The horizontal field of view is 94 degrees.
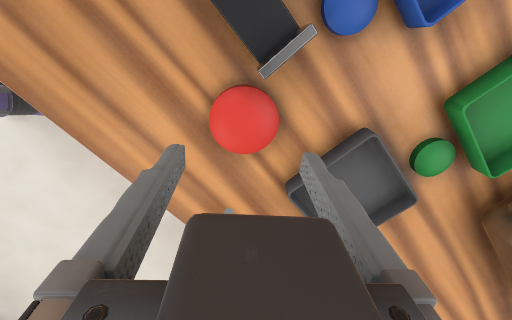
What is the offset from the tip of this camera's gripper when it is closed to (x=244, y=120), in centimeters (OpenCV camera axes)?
(-0.3, -3.9, 6.9)

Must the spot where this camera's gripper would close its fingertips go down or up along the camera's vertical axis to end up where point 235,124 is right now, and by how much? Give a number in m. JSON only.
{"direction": "up", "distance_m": 0.035}

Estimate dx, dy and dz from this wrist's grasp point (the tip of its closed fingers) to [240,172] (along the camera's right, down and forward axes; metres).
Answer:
(-0.010, 0.016, 0.119)

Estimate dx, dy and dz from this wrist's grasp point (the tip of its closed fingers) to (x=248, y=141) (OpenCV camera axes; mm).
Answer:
(0, -19, 79)

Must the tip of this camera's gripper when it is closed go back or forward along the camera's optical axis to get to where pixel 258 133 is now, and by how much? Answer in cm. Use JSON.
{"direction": "forward", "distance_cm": 7.6}

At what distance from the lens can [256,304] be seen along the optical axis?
3.3 cm

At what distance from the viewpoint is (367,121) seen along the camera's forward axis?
0.879ft

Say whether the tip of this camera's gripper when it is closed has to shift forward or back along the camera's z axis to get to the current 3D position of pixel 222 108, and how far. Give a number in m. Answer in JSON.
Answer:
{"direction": "forward", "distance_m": 0.065}

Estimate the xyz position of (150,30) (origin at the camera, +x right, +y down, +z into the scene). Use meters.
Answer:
(-0.096, -0.118, 0.218)

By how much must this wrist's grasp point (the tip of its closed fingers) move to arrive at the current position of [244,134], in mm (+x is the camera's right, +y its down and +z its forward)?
(-4, -25, 75)

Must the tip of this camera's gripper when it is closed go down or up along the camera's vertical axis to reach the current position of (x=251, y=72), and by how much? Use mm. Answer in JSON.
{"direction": "up", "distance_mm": 87}

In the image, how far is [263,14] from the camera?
0.649 ft

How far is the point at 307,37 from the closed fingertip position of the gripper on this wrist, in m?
0.108

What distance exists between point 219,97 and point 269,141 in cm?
6.8

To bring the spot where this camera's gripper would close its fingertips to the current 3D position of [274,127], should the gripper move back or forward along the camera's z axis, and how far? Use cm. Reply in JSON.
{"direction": "forward", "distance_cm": 7.8}

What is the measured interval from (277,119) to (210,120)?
68 millimetres

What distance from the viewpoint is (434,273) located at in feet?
1.274

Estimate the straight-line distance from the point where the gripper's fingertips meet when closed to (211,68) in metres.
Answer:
0.117

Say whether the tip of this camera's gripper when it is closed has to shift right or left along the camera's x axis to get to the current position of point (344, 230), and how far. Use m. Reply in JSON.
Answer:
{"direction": "right", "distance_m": 0.045}

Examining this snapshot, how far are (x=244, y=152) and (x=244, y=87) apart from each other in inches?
2.65
